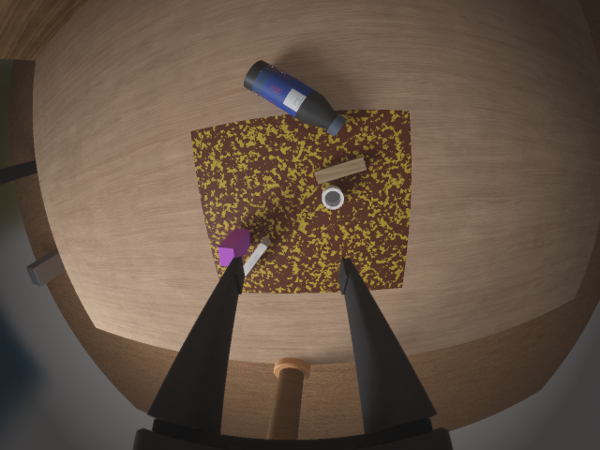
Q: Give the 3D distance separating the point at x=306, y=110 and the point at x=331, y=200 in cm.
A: 14 cm.
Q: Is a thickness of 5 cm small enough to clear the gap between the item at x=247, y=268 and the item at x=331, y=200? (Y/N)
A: Y.
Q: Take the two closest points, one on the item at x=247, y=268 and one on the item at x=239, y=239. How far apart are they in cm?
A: 1 cm.
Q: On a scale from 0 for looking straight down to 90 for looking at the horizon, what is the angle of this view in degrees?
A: 20 deg.
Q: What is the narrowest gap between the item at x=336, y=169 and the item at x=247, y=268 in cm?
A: 13 cm.
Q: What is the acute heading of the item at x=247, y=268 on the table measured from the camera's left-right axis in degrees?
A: 54 deg.
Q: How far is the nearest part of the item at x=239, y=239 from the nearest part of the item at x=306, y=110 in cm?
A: 19 cm.
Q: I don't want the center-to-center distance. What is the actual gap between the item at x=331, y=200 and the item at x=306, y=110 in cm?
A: 7 cm.
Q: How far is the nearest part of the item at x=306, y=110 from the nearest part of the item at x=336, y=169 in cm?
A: 4 cm.
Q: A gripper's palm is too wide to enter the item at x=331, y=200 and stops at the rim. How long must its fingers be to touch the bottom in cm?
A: 2 cm.
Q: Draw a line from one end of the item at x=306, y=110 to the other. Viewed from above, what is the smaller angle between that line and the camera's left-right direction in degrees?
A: 34 deg.
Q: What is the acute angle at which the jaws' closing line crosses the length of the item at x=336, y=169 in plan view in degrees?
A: 20 deg.
